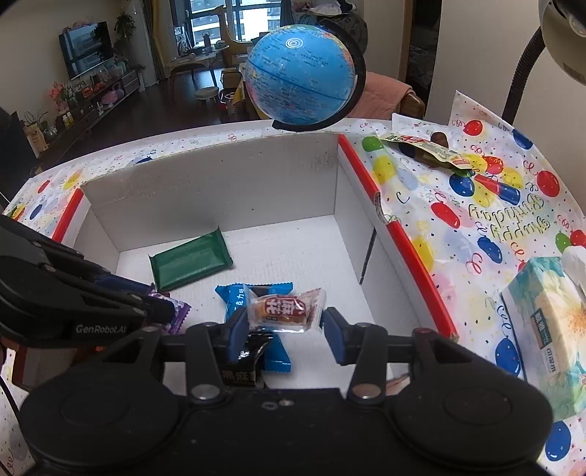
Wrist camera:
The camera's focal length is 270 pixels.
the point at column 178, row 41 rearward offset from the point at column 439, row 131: 2863 millimeters
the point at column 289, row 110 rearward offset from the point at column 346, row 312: 42 millimeters
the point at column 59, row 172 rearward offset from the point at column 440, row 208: 161 millimeters
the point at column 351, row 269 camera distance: 268 millimeters
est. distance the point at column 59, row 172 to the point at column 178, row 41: 4515 millimeters
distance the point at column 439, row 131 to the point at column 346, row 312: 409 millimeters
